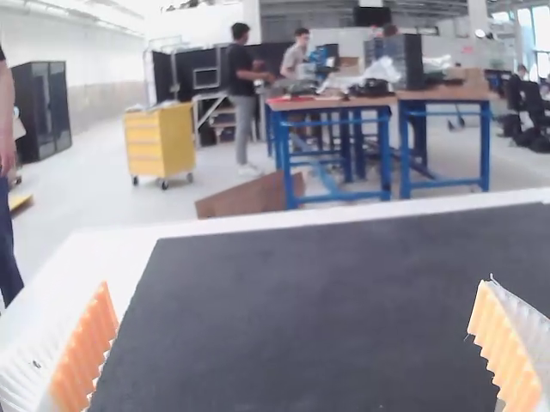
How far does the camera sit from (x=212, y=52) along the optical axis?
23.029 feet

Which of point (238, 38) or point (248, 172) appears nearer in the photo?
point (238, 38)

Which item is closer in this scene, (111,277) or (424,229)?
(111,277)

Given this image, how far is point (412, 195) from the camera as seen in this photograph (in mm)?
3607

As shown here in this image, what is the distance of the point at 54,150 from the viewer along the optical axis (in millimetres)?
6706

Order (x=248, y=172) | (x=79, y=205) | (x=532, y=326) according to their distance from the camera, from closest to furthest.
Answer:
(x=532, y=326) < (x=79, y=205) < (x=248, y=172)

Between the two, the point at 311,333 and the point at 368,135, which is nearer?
the point at 311,333

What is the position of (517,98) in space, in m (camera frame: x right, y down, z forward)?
(2.880, -1.515, 5.385)

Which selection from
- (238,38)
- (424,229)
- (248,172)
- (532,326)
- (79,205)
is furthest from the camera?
(248,172)

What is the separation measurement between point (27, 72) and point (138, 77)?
3088 millimetres

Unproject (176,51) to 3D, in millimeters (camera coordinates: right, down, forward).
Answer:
(-1937, -2629, 7052)

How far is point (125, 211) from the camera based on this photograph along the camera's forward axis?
3.92 metres

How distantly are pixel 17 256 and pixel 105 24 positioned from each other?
608.2cm

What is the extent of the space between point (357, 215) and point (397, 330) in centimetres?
49.7

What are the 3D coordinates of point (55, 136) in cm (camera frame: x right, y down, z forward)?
(-389.7, -127.0, 665.3)

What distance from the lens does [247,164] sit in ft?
17.23

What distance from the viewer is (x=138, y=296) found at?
0.71 m

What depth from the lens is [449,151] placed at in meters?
5.31

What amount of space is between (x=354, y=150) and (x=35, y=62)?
16.497 feet

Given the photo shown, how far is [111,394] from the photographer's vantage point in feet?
1.51

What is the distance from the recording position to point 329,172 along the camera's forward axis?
15.292ft

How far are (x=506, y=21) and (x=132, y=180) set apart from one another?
6408mm

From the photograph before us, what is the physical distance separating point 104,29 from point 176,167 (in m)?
4.61
